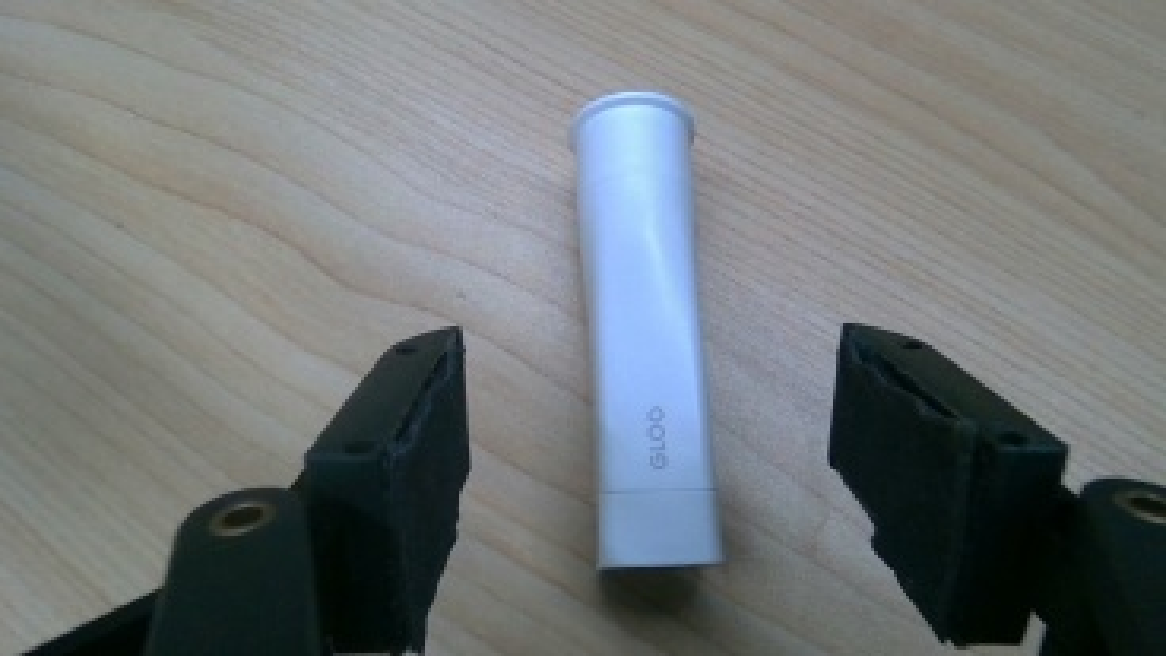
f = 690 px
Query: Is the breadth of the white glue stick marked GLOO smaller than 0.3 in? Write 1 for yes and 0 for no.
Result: 0
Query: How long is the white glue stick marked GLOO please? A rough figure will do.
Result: 3 in
